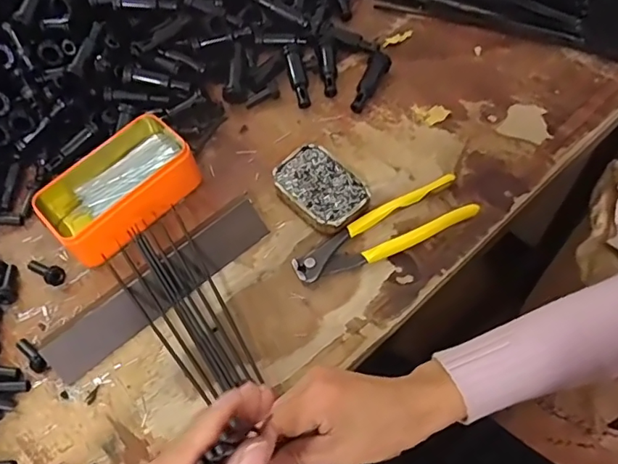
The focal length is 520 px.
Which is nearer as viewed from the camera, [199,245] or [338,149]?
[199,245]

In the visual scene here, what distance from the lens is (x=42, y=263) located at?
18.93 inches

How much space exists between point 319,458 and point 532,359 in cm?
16.5

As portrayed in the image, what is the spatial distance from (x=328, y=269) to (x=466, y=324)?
30.89 inches

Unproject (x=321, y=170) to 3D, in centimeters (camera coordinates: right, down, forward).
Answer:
(1.1, -5.6, 48.7)

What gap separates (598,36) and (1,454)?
25.87 inches

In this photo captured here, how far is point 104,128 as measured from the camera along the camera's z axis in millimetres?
529

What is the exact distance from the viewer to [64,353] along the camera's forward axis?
0.42 m

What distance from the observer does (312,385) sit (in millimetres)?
332

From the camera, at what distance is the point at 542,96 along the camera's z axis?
52.1cm

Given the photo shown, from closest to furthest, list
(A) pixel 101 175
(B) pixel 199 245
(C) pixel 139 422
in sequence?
(C) pixel 139 422 → (B) pixel 199 245 → (A) pixel 101 175

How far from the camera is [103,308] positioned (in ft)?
1.40

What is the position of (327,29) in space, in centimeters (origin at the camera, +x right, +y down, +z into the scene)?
(1.9, -21.6, 57.5)

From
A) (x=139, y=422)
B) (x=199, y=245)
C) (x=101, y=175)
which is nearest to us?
(x=139, y=422)

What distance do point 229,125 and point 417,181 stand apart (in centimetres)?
20.4

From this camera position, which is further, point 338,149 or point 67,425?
point 338,149

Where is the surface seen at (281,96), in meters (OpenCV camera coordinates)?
(-0.031, -0.143, 0.565)

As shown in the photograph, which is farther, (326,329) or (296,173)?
(296,173)

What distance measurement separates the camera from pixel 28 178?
0.52 m

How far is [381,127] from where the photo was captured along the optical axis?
528mm

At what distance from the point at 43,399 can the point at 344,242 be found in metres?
0.29

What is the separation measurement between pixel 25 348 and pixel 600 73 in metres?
0.59

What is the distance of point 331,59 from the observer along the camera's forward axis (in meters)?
0.56
